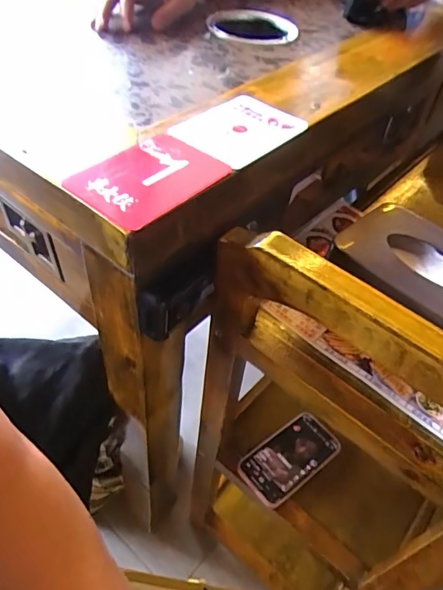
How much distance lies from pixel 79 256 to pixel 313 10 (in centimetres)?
52.9

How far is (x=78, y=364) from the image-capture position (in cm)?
55.2

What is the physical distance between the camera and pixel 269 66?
20.58 inches

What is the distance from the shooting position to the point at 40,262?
0.509 m

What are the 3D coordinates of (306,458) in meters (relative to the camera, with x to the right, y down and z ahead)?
(0.116, 0.222, 0.620)

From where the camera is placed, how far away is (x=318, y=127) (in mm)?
442

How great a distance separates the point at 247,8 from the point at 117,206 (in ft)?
1.629

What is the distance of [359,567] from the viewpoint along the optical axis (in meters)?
0.545

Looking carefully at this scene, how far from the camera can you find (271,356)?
41.3 cm

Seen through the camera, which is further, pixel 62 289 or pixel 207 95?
pixel 62 289

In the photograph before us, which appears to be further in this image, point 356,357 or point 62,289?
point 62,289

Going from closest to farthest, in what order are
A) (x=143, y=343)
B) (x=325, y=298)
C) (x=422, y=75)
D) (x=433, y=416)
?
(x=325, y=298)
(x=433, y=416)
(x=143, y=343)
(x=422, y=75)

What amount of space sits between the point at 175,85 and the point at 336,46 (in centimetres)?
24.2

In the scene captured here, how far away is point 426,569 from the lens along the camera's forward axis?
0.414 metres

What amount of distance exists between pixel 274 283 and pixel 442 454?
0.189 meters

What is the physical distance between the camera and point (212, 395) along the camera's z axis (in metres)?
0.526

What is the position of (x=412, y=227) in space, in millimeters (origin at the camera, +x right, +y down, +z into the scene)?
(173, -61, 415)

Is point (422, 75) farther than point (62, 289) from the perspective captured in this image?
Yes

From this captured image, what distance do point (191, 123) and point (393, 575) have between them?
480mm

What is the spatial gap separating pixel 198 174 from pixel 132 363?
0.687ft

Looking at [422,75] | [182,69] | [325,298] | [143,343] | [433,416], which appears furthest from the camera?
[422,75]

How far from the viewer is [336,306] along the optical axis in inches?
12.46

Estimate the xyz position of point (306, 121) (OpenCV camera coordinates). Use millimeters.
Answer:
(80, -163, 430)
